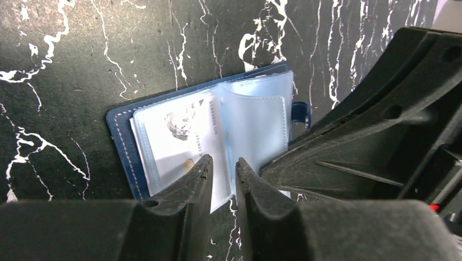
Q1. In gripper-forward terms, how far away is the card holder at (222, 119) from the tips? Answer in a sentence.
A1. The fingertips would draw level with the card holder at (222, 119) after a forward move of 3.7 cm.

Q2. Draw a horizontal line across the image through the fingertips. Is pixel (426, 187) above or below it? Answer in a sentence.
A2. In the image, pixel (426, 187) is below the fingertips.

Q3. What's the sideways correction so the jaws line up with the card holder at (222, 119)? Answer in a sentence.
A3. The arm's lateral step to align the jaws with the card holder at (222, 119) is 0.1 cm left.

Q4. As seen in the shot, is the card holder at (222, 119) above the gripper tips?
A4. Yes.

